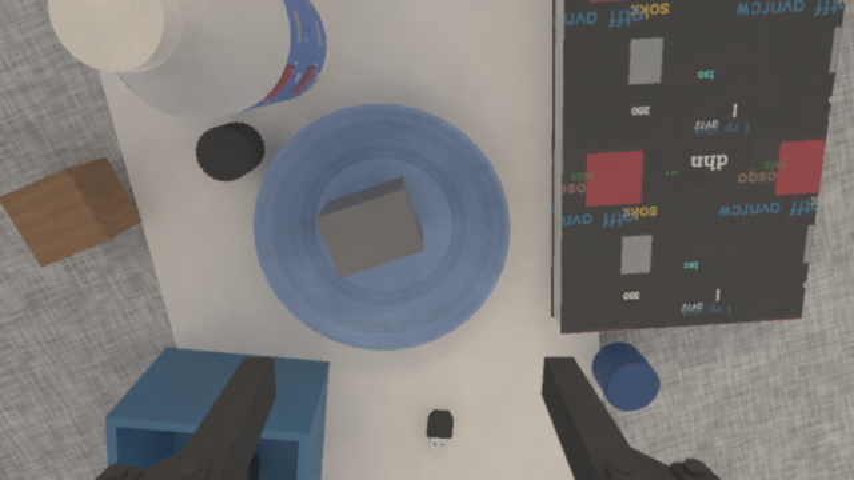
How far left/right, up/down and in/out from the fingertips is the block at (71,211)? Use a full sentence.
The hand-frame displacement from the fingertips to the block at (71,211) is 18.8 cm left, 1.1 cm up and 16.4 cm forward.
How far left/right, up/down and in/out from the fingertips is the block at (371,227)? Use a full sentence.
The hand-frame displacement from the fingertips to the block at (371,227) is 2.2 cm left, 0.0 cm up and 16.3 cm forward.
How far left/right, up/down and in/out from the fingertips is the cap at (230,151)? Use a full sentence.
The hand-frame displacement from the fingertips to the cap at (230,151) is 10.1 cm left, 4.2 cm up and 17.6 cm forward.
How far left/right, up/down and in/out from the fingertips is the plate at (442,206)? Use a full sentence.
The hand-frame displacement from the fingertips to the plate at (442,206) is 2.0 cm right, 0.2 cm up and 20.4 cm forward.
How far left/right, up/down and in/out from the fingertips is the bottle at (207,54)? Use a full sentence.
The hand-frame displacement from the fingertips to the bottle at (207,54) is 6.4 cm left, 9.3 cm up and 4.3 cm forward.
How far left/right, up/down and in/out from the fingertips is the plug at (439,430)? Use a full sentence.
The hand-frame displacement from the fingertips to the plug at (439,430) is 1.9 cm right, 15.9 cm down and 19.8 cm forward.
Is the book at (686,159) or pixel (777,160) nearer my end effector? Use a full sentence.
For the book at (686,159) versus pixel (777,160), the item nearer the tool tip is the book at (686,159).
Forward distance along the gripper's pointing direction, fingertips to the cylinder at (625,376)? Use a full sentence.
Only counting the approach direction, the cylinder at (625,376) is forward of the fingertip plane by 17.4 cm.
